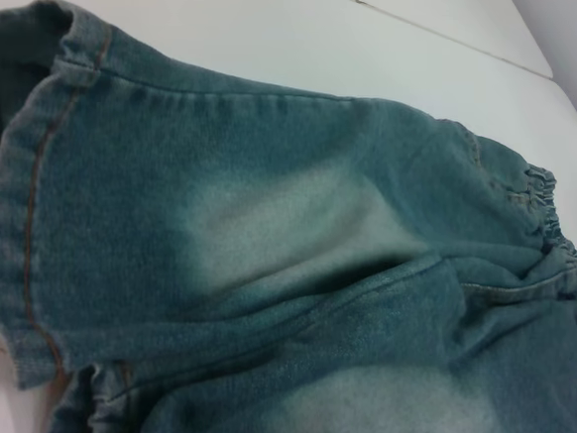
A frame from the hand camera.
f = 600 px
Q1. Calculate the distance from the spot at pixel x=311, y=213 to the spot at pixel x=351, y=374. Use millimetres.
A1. Looks like 87mm.

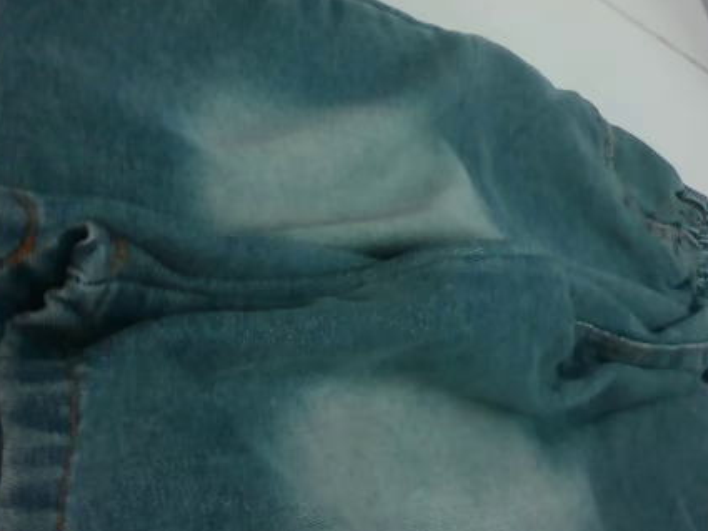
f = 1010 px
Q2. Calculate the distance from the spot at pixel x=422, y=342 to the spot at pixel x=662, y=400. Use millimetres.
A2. Looks like 224mm.

